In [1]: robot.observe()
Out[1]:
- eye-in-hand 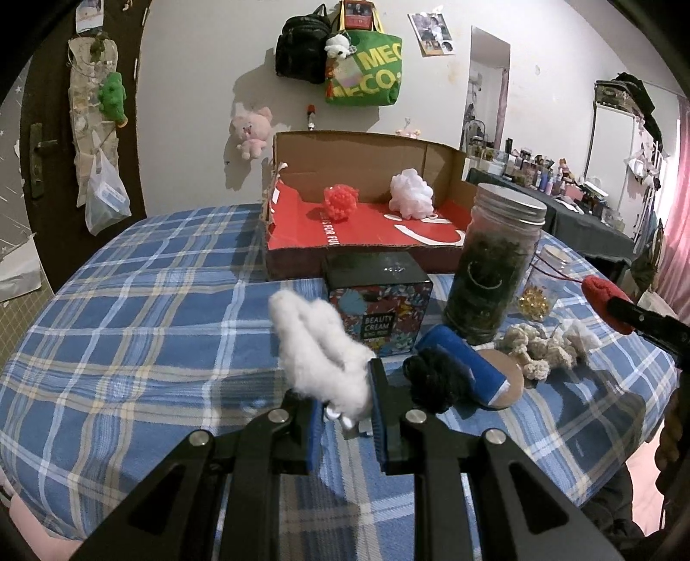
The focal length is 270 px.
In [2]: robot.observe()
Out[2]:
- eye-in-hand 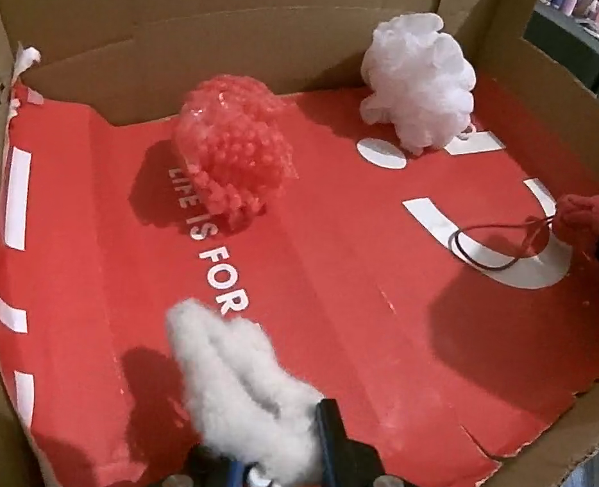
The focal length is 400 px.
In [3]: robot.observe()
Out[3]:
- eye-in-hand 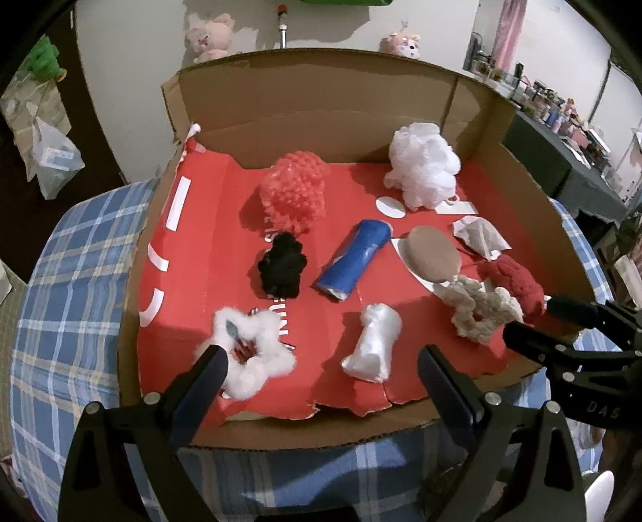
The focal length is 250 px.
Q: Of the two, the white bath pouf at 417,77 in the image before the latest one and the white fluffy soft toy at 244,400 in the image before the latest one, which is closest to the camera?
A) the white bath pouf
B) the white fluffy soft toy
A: B
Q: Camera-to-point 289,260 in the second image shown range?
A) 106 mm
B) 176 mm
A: B
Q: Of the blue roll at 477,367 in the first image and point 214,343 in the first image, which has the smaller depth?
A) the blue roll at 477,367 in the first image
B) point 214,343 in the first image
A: A
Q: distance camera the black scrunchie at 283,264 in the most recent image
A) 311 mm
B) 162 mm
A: B
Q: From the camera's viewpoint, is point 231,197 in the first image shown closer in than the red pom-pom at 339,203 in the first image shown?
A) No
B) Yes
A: A
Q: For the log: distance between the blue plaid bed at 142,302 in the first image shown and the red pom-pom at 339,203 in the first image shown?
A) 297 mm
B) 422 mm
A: A
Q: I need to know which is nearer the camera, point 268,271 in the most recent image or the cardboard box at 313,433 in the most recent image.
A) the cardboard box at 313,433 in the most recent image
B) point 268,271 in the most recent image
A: A
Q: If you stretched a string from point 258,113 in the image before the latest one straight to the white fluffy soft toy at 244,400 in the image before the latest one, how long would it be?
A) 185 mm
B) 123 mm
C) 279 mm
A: B
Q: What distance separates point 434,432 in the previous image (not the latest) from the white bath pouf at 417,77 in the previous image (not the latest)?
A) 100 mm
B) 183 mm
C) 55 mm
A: B
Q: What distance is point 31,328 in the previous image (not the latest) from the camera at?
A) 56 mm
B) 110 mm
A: B
